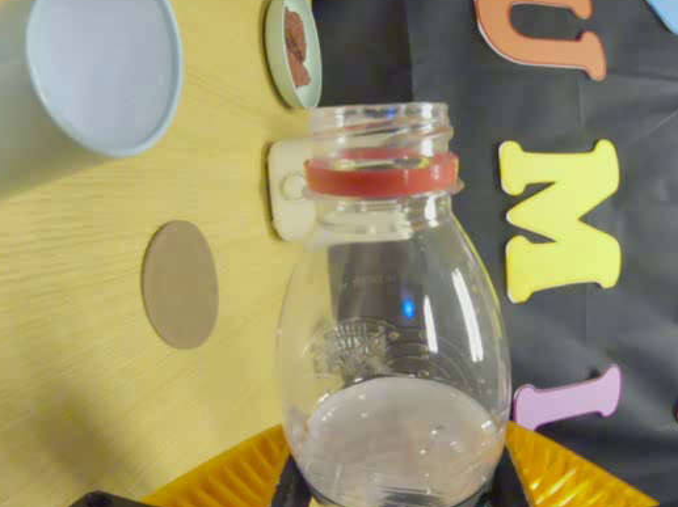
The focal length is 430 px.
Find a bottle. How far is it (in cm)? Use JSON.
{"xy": [390, 336], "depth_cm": 8.5}
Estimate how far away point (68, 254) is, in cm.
17.5
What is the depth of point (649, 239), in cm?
90.4
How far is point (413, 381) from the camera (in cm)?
8.6
